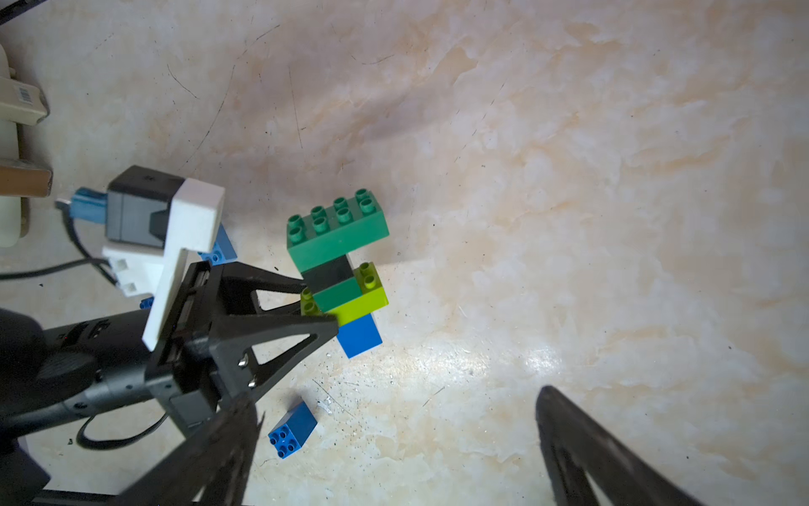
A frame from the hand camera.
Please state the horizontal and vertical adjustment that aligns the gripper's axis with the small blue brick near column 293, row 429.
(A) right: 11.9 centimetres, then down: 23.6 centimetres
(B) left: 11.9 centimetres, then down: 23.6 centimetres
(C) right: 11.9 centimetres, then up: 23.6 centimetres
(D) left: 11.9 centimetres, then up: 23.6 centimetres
(B) left: 11.9 centimetres, then down: 23.6 centimetres
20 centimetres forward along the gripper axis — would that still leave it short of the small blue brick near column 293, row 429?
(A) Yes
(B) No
(B) No
